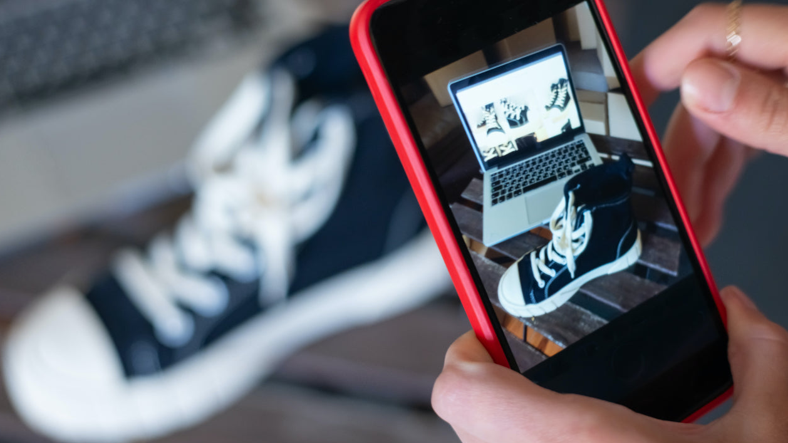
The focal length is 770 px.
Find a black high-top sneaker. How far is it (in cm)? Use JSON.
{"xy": [235, 265], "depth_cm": 37.0}
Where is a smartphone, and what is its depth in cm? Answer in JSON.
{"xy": [546, 177], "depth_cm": 23.0}
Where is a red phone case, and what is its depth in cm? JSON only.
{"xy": [418, 164], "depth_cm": 21.4}
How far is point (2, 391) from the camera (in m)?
0.34
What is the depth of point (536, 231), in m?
0.23
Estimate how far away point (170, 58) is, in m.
0.39
